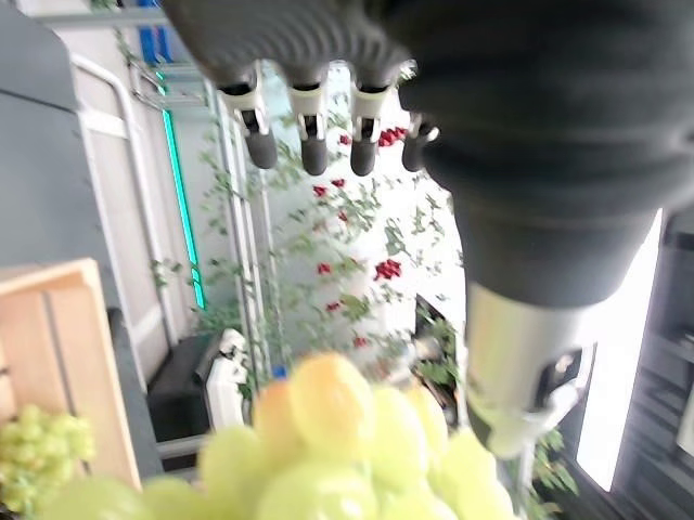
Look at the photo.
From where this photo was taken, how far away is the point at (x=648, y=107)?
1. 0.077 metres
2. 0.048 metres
2
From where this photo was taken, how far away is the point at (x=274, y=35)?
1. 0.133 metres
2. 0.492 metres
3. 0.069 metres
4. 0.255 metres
3
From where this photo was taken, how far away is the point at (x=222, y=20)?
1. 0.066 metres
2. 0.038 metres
1
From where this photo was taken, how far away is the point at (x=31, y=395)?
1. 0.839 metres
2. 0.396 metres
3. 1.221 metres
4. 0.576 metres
2
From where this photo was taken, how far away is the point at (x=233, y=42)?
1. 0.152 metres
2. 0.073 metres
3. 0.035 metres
2
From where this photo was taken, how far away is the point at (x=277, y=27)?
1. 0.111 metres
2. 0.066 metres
2
